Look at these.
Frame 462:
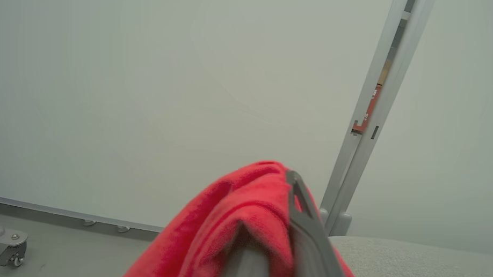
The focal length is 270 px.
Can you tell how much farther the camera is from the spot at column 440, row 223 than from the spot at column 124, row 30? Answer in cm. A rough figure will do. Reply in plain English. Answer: It's 11 centimetres farther away.
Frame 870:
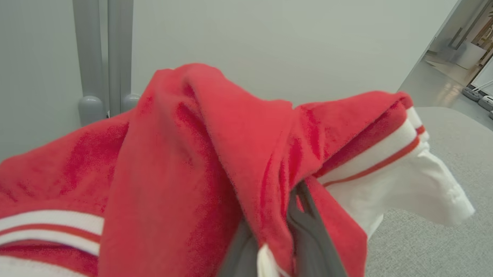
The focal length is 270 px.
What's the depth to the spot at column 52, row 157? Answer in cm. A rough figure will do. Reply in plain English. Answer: 14 centimetres or so.
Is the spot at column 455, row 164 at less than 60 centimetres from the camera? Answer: Yes.
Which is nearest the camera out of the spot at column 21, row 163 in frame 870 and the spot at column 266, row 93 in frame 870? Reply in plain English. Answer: The spot at column 21, row 163 in frame 870 is nearer.
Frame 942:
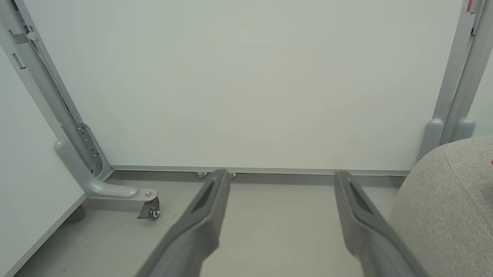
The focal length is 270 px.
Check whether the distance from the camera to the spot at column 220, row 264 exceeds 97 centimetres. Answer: No.
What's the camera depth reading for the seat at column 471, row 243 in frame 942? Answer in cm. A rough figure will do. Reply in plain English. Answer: Approximately 24 centimetres.
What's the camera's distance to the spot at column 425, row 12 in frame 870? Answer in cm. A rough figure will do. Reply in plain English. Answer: 78 centimetres from the camera.
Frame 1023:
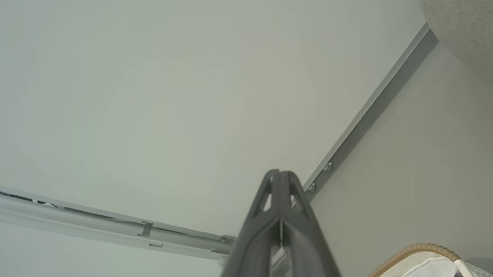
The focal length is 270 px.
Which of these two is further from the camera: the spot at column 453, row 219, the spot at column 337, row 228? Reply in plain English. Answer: It's the spot at column 337, row 228.
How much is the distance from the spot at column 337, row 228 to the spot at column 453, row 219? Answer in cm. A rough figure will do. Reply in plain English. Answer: Looks like 33 centimetres.
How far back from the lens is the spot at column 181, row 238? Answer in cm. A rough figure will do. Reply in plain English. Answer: I'd say 88 centimetres.
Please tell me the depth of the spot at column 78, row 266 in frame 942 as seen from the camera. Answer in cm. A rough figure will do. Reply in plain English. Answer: Looks like 66 centimetres.
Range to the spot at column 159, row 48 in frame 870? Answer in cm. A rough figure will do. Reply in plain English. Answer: The depth is 51 centimetres.
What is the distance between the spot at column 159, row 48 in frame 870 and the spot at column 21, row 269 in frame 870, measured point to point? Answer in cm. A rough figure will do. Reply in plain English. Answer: My estimate is 46 centimetres.
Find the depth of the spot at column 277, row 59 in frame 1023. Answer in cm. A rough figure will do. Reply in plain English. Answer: 61 centimetres or so.
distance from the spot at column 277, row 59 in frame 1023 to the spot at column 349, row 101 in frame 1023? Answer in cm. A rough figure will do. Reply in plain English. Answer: Best guess: 22 centimetres.
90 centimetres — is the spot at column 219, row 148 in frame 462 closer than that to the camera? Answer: Yes.
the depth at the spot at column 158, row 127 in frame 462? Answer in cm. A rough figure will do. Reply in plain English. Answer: The depth is 66 centimetres.
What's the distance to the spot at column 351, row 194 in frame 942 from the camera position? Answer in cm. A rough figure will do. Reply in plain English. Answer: The spot at column 351, row 194 in frame 942 sits about 9 centimetres away.
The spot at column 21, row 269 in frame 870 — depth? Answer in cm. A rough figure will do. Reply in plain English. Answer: 10 centimetres.
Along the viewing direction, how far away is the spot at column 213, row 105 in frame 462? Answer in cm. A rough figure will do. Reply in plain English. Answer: Depth: 63 centimetres.
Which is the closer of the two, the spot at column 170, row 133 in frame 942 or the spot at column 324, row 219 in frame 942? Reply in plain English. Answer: The spot at column 324, row 219 in frame 942 is in front.
